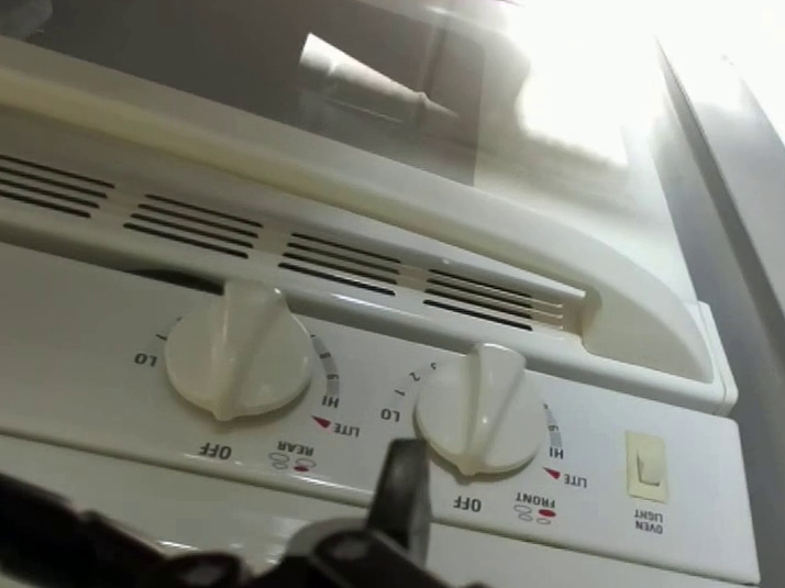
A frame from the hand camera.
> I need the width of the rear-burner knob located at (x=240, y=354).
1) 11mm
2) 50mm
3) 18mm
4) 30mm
2
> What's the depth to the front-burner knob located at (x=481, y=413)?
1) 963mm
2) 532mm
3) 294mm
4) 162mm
3
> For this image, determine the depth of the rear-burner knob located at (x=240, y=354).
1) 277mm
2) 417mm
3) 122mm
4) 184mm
1
